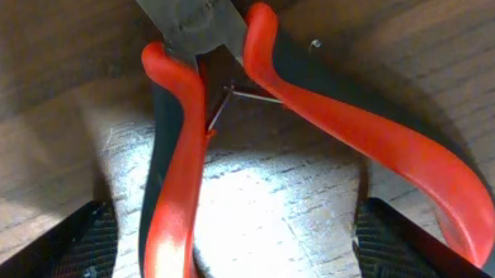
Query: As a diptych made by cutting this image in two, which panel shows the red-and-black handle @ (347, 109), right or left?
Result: Right.
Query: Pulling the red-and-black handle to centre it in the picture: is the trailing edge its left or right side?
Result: Right.
